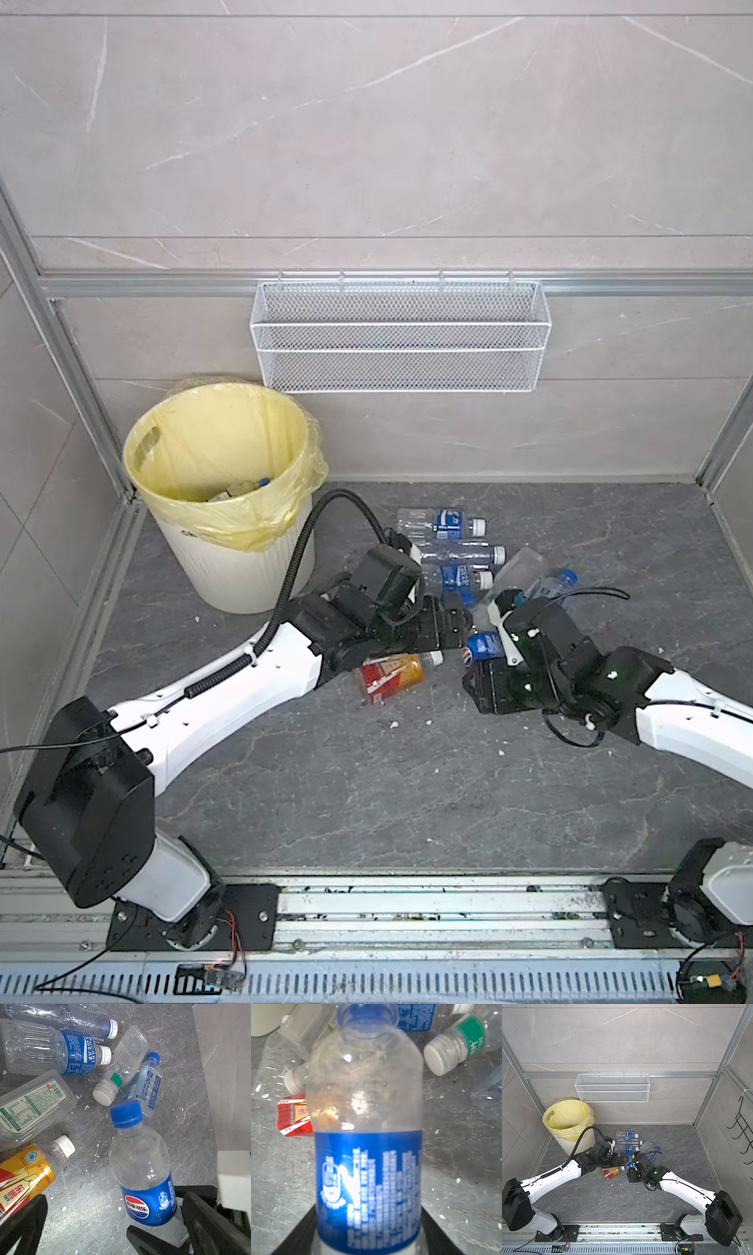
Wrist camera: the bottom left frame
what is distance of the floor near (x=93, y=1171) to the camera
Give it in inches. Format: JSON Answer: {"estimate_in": 10.4}
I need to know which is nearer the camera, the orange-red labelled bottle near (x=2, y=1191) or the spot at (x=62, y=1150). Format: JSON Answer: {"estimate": "orange-red labelled bottle near (x=2, y=1191)"}
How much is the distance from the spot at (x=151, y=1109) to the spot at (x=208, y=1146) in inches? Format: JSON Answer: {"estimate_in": 14.0}
